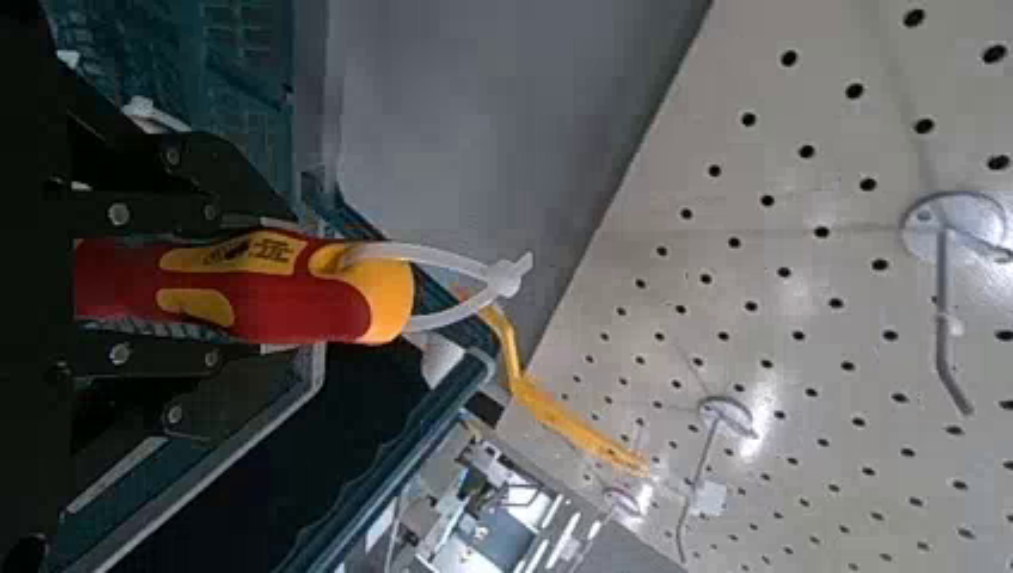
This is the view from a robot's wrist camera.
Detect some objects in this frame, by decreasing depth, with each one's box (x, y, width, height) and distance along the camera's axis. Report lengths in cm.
1. yellow plastic strap: [480, 306, 170, 172]; 31.4 cm
2. white pegboard: [499, 0, 514, 573]; 27.0 cm
3. teal plastic crate: [48, 0, 246, 198]; 23.6 cm

